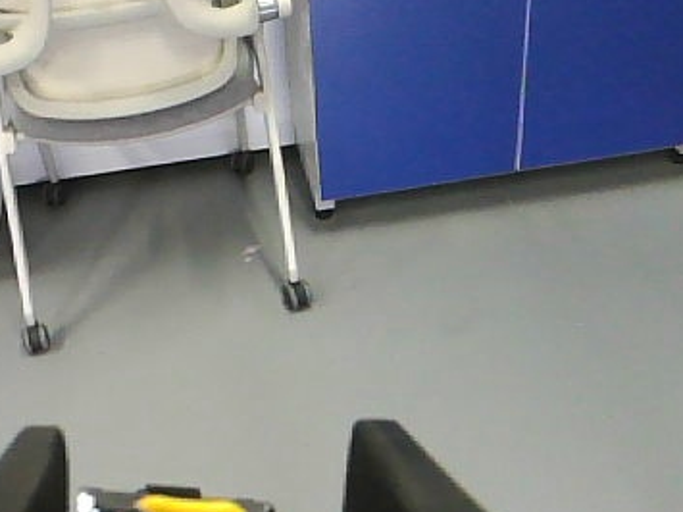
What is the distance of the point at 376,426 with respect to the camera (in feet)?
0.391

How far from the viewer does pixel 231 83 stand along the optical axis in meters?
1.604

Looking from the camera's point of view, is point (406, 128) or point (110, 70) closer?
point (110, 70)

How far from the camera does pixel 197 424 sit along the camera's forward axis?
4.947ft

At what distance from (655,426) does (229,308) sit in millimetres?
733

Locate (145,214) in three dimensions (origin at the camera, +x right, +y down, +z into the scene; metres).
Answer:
(-0.427, -0.091, 2.039)

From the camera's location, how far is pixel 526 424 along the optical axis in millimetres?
1571

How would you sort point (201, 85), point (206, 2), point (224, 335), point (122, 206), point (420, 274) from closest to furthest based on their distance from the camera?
1. point (206, 2)
2. point (201, 85)
3. point (224, 335)
4. point (420, 274)
5. point (122, 206)

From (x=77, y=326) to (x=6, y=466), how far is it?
5.572 ft

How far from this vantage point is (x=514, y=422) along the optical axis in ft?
5.159

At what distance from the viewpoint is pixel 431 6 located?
1.727 metres

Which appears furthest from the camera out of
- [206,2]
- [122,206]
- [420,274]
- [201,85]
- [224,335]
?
[122,206]

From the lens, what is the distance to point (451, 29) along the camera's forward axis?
1762mm

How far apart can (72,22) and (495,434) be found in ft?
3.013

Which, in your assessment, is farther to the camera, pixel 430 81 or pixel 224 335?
pixel 430 81

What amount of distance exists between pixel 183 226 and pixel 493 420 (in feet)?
2.587

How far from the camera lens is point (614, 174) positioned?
2.064 meters

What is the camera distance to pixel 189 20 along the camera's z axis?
1417mm

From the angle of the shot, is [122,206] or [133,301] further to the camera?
[122,206]

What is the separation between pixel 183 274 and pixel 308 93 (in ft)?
1.406

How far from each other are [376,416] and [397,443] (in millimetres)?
1422

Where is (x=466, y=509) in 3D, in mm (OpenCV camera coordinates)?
(12, 25, 96)

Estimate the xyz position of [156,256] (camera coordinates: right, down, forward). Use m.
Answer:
(-0.375, 0.002, 1.905)
